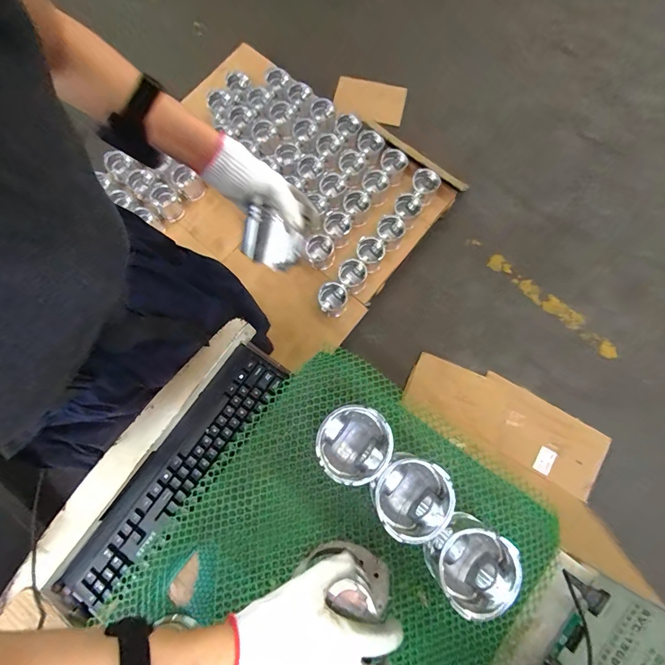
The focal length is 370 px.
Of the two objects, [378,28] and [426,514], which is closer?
[426,514]

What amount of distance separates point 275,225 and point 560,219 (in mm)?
1371

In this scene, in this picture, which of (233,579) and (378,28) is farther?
(378,28)

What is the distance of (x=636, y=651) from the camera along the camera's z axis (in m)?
0.39

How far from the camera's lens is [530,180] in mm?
1416

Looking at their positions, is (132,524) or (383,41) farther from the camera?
(383,41)

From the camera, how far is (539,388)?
134.1cm

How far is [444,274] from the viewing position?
4.921 feet

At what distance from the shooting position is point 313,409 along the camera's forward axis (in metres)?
0.53

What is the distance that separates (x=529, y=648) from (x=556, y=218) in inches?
55.12

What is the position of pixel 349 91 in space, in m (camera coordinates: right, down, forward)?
(0.074, -1.024, 1.588)

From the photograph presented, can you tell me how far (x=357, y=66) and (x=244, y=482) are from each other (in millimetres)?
1684

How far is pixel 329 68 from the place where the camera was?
159.9 cm

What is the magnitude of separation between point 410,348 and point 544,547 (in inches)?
39.52

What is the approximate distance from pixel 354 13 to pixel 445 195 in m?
0.85

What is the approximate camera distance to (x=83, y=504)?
583mm

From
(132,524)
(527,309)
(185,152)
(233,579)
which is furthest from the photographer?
(527,309)

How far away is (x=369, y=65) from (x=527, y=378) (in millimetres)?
1396

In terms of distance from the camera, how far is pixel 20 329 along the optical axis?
0.21m

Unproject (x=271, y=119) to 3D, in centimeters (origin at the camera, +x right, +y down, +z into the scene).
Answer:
(-21.8, -76.3, 134.2)

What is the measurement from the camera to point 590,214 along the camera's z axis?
4.677 feet

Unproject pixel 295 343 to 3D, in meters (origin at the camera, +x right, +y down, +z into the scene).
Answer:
(-0.125, 0.035, 1.258)

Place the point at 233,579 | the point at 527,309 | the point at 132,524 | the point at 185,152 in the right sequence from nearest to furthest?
1. the point at 185,152
2. the point at 233,579
3. the point at 132,524
4. the point at 527,309
